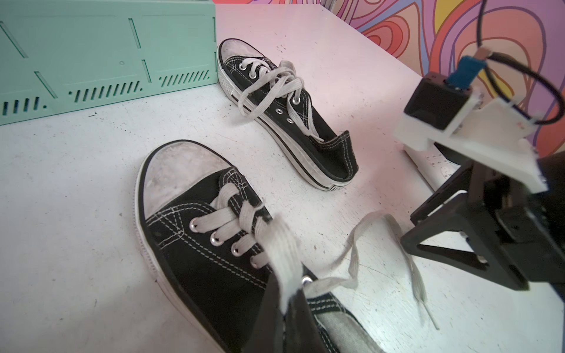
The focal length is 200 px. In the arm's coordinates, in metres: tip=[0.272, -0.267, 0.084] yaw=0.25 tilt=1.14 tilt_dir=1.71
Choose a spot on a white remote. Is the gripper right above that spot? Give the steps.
White remote: at (436, 168)
Spot straight below the gripper: (261, 303)
Gap right in the image ≈ 0.227 m
Gap up in the image ≈ 0.149 m
Image right, in the arm's axes = (cos(yaw), sin(yaw)) = (cos(0.25), sin(0.25)) = (0.969, 0.247)
Image up, in the arm's axes = (-sin(yaw), cos(yaw)) = (-0.247, 0.969)
Move = gap right × image right + gap up × image up = 0.227 × (0.969, 0.247) + 0.149 × (-0.247, 0.969) = (0.183, 0.200) m
Target = tip + move = (0.272, -0.267) + (0.183, 0.200) = (0.455, -0.067) m
Distance to move = √(0.183² + 0.200²) = 0.271 m
Lined up (within 0.02 m)? 0.271 ≥ 0.02, so no
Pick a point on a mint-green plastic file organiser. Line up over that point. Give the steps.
Mint-green plastic file organiser: at (87, 53)
Spot straight below the gripper: (261, 303)
Gap right in the image ≈ -0.177 m
Gap up in the image ≈ 0.168 m
Image right, in the arm's axes = (cos(yaw), sin(yaw)) = (cos(0.25), sin(0.25)) = (0.969, 0.247)
Image up, in the arm's axes = (-sin(yaw), cos(yaw)) = (-0.247, 0.969)
Move = gap right × image right + gap up × image up = -0.177 × (0.969, 0.247) + 0.168 × (-0.247, 0.969) = (-0.213, 0.119) m
Target = tip + move = (0.272, -0.267) + (-0.213, 0.119) = (0.059, -0.148) m
Distance to move = √((-0.213)² + 0.119²) = 0.244 m
Already lined up (within 0.02 m)? 0.244 ≥ 0.02, so no
